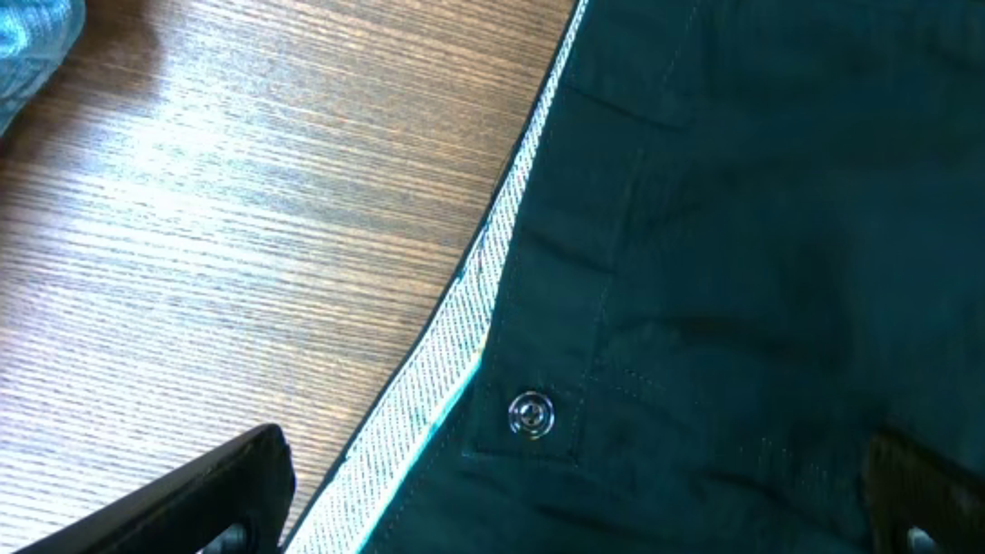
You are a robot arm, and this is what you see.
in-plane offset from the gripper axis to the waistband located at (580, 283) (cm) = 0.1 to the right; 2.4 down
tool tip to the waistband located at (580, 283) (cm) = 10.3
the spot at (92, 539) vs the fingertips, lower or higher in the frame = lower
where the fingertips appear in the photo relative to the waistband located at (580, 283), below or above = below
